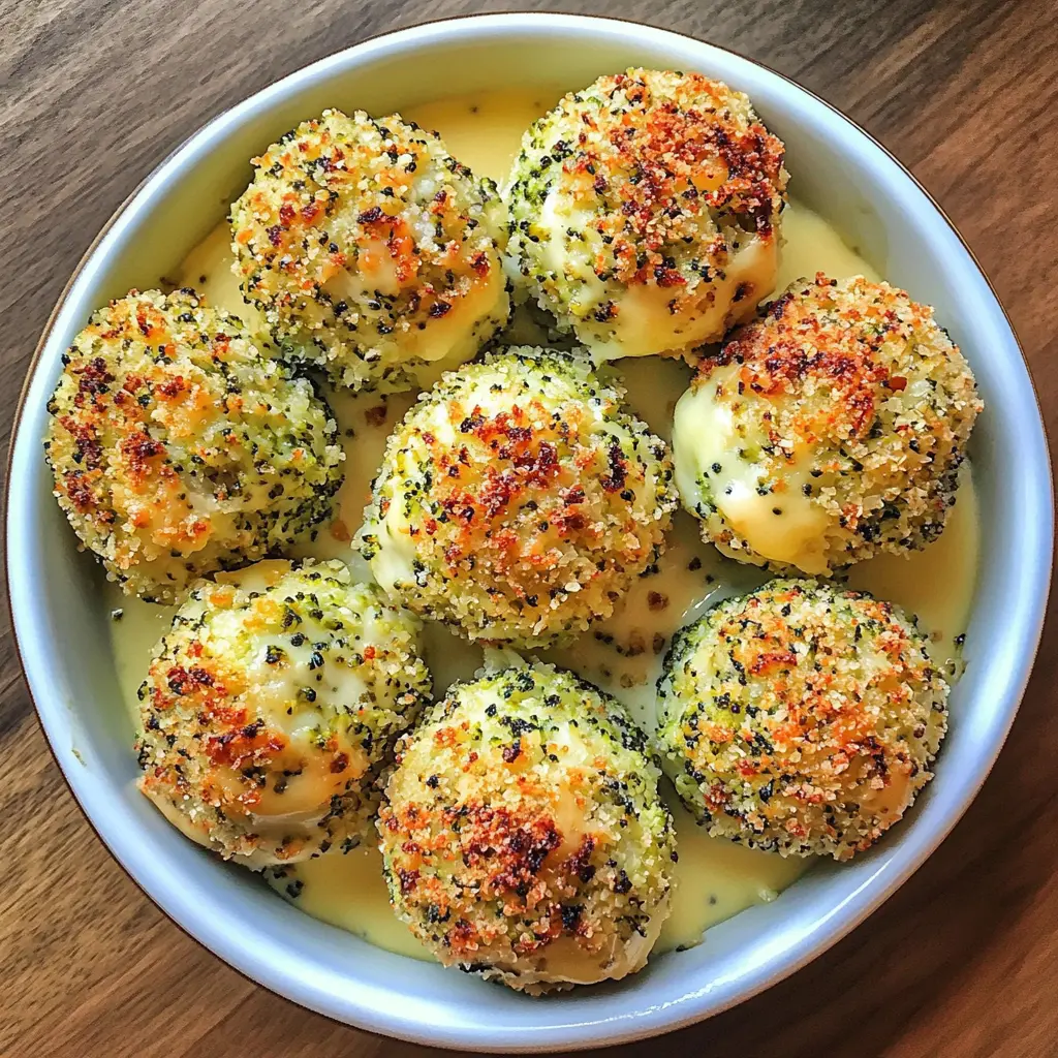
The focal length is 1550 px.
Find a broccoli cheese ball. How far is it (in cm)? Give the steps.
Position in the image: (528, 832)
Endpoints: (480, 676), (576, 981)
Size in pixels = √((576 − 480)² + (981 − 676)²) = 320 px
True size ≈ 5.8 cm
Distance = focal length × true size ÷ size in pixels = 1550 × 5.8 ÷ 320 = 28.1 cm
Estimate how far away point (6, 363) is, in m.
0.329
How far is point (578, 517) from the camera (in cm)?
28.0
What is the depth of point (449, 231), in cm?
28.8
